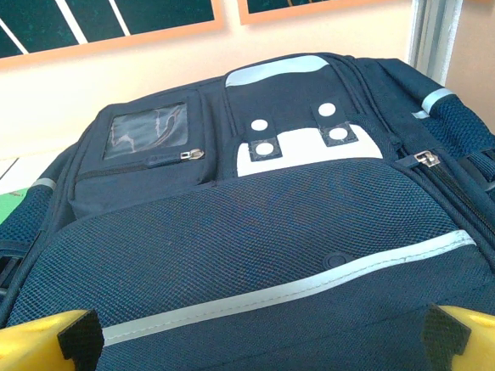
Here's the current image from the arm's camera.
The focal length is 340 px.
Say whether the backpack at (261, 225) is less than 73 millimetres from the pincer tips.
no
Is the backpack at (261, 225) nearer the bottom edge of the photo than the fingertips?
no
